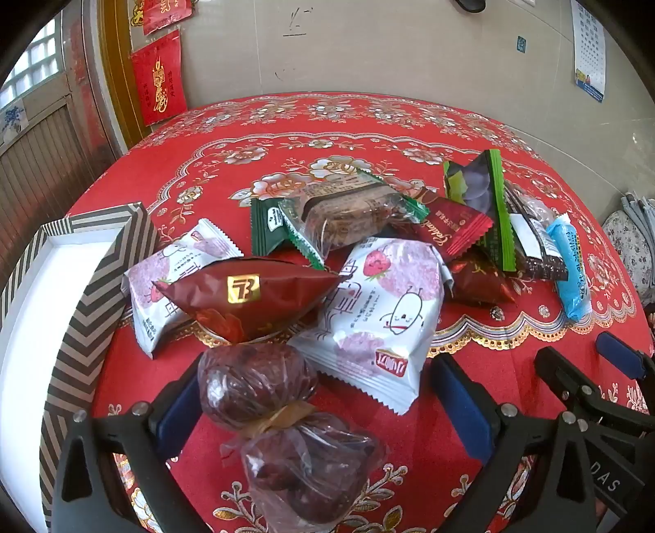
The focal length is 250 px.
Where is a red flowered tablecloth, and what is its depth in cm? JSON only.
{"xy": [471, 123], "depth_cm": 37.6}
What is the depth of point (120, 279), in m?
0.122
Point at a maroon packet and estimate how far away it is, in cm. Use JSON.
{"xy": [246, 295], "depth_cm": 8.4}
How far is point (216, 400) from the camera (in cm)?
6.8
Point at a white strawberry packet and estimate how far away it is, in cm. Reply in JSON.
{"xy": [381, 312], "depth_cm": 9.3}
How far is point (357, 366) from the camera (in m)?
0.092
